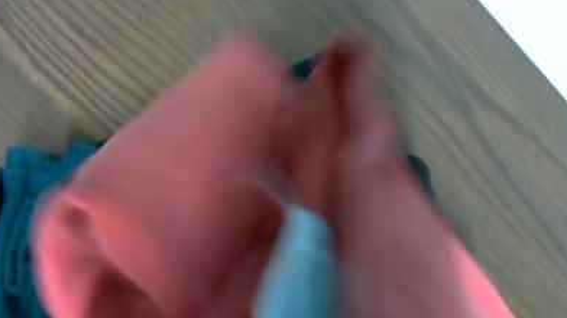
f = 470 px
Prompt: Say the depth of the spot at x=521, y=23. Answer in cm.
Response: Depth: 43.3 cm.

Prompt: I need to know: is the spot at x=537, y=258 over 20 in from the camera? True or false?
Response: false

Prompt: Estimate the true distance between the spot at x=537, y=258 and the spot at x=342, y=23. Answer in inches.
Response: roughly 10.8 in

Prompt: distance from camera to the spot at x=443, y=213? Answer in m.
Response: Its depth is about 0.381 m.

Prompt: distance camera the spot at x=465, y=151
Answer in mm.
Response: 405 mm.

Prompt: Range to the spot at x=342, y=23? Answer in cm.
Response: The camera is 40.7 cm from the spot at x=342, y=23.

